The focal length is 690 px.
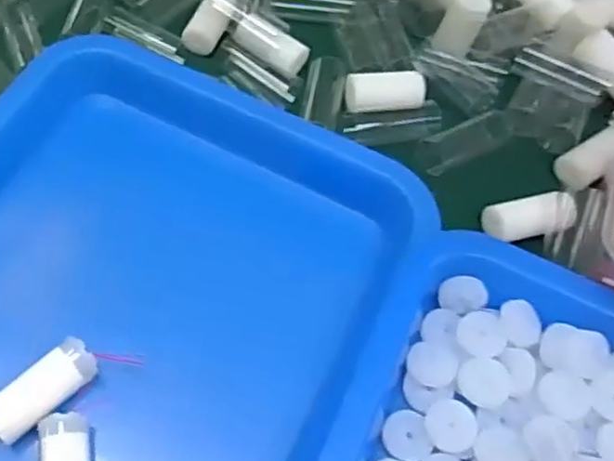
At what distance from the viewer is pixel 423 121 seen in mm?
385

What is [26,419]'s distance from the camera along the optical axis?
0.27 meters

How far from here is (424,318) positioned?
13.22 inches

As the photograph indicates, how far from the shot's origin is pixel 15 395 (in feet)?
0.89

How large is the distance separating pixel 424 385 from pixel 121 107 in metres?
0.20

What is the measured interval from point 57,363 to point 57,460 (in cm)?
3.8

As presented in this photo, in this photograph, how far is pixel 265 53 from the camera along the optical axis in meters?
0.39

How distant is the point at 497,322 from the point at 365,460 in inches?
3.37

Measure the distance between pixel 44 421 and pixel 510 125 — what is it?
0.29 meters

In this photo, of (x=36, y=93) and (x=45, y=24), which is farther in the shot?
(x=45, y=24)

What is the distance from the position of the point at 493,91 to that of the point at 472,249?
4.41 inches

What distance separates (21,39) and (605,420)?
0.35 metres

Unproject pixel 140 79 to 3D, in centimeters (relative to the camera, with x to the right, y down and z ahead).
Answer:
(-8.8, -7.9, 34.7)

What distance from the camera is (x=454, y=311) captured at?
1.093 ft

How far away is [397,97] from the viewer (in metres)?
0.39

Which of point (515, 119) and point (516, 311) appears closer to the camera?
point (516, 311)

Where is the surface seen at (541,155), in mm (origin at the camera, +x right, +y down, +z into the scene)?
(126, -42, 402)

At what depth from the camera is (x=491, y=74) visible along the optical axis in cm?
40.3

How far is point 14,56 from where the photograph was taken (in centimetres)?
36.9

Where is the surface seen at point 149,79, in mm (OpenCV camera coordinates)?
(-84, -79, 348)
